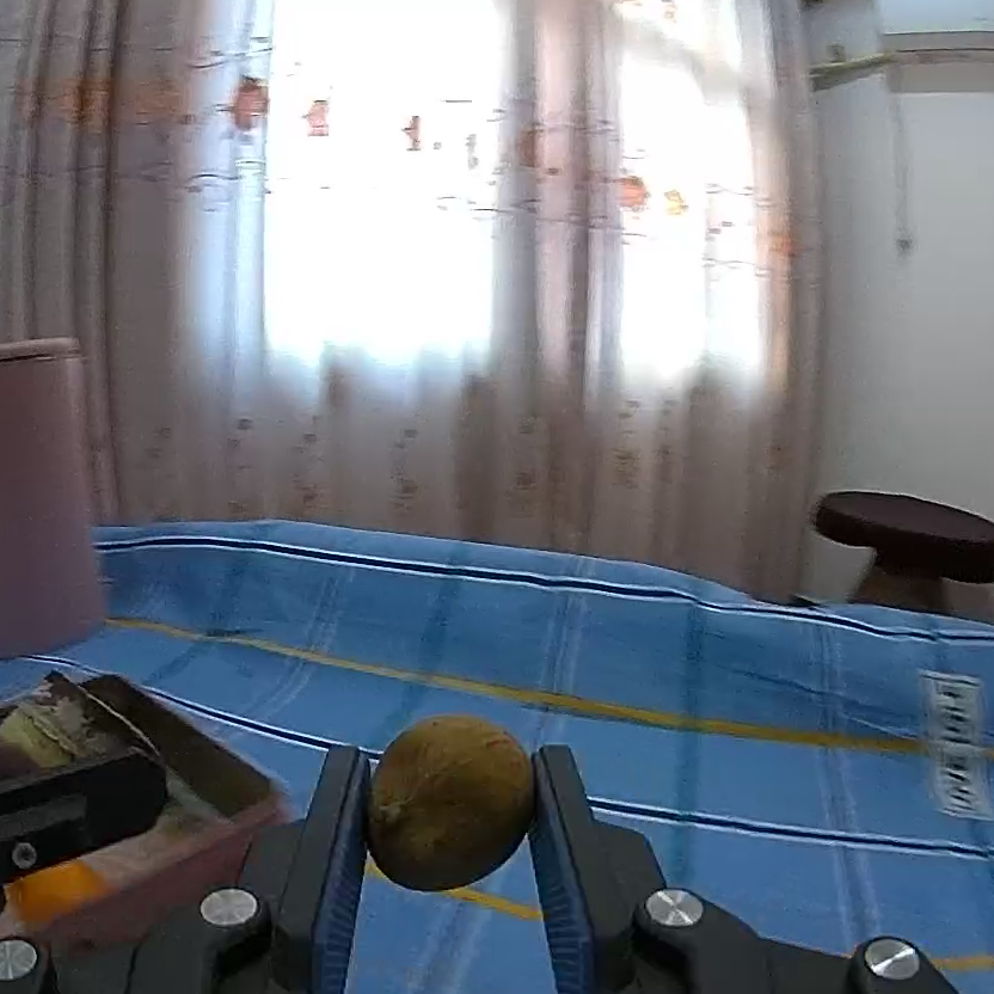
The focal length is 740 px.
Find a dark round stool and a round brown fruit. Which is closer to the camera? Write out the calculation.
Dark round stool: pixel (921, 545), depth ≈ 165.3 cm
Round brown fruit: pixel (449, 809), depth ≈ 10.2 cm
Depths: 10.2 < 165.3
Closer: round brown fruit
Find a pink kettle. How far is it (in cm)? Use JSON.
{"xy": [12, 582], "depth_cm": 44.1}
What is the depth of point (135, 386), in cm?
104.4
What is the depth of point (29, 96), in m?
0.772
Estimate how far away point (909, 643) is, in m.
0.357
